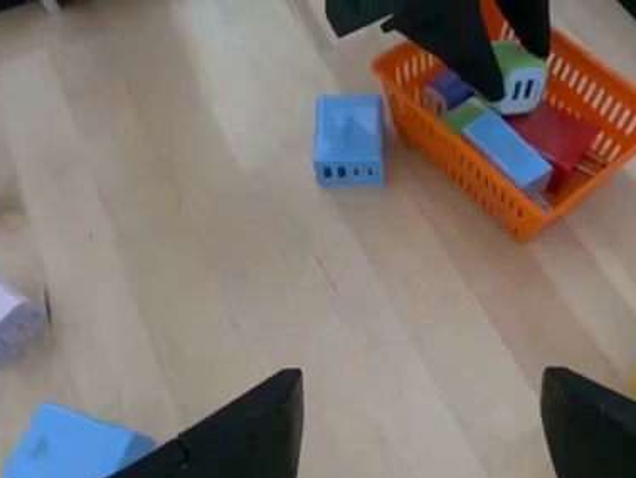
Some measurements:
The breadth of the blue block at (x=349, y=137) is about 4.4 cm.
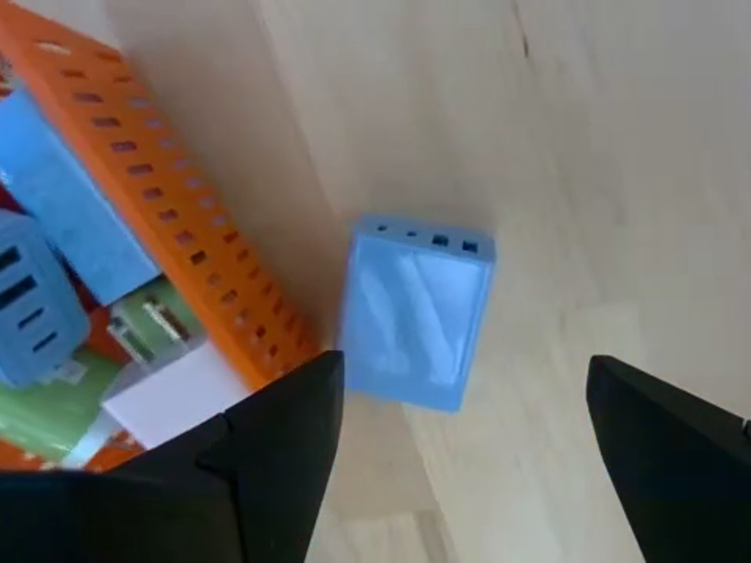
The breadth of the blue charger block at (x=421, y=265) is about 4.3 cm.
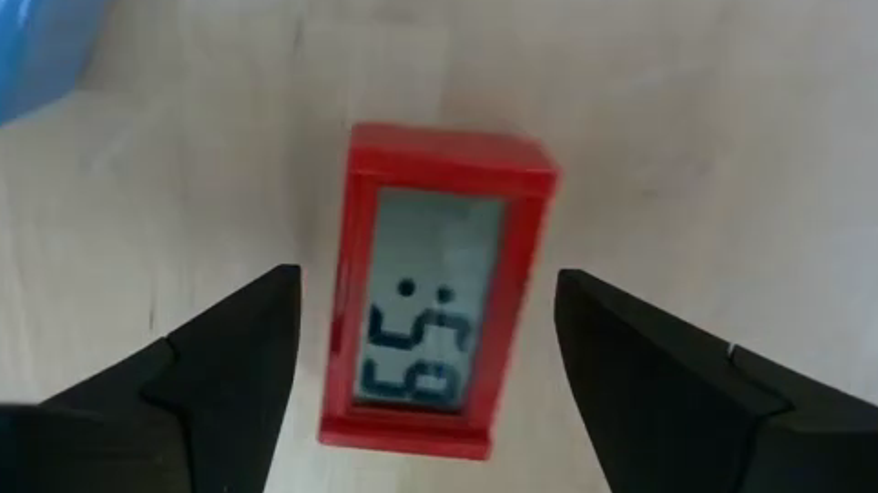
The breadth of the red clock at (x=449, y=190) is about 3.4 cm.
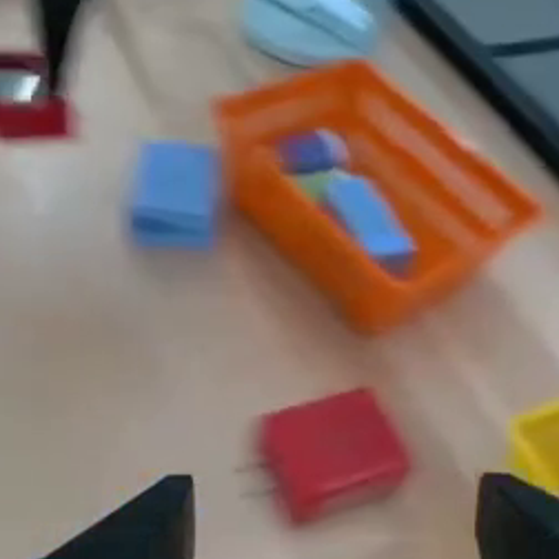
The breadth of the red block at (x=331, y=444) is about 5.8 cm.
